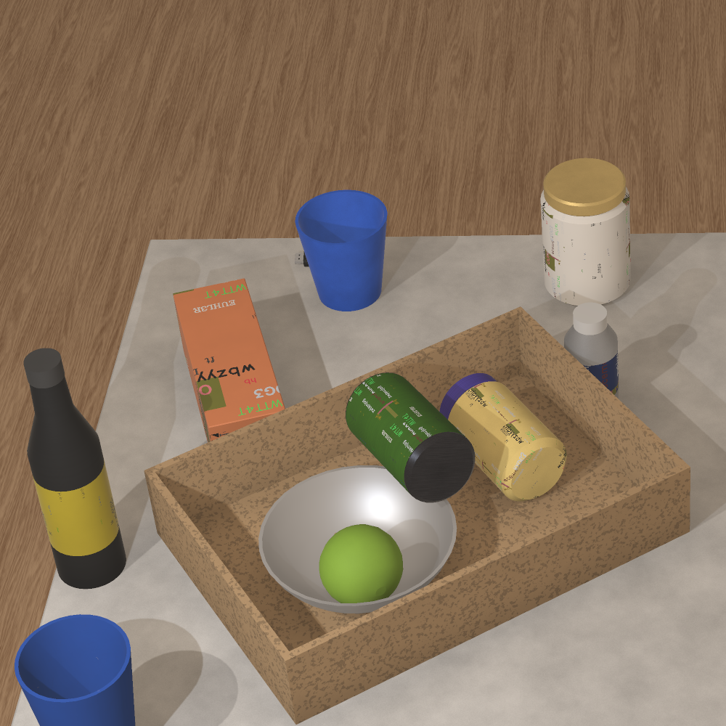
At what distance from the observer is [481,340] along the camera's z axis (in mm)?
1944

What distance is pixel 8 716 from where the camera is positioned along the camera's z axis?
2.577 metres

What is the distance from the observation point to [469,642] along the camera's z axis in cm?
174.9

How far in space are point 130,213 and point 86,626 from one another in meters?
1.751

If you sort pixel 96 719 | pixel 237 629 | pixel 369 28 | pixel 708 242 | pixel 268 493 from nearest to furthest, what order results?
pixel 96 719 < pixel 237 629 < pixel 268 493 < pixel 708 242 < pixel 369 28

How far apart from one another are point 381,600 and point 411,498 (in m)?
0.137

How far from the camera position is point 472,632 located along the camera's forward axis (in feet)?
5.738

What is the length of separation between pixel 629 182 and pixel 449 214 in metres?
0.282

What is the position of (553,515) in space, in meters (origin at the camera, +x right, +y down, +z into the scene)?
(0.164, 0.131, 1.848)

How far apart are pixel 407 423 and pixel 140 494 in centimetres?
27.9

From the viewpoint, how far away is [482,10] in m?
3.712

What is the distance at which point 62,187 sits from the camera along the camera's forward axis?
3417 mm

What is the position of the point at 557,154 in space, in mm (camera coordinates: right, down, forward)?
(304, -326, 3364)

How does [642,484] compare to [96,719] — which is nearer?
[96,719]

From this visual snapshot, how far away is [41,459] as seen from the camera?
1.748 metres

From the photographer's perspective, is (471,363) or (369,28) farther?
(369,28)

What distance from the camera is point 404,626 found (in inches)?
66.96
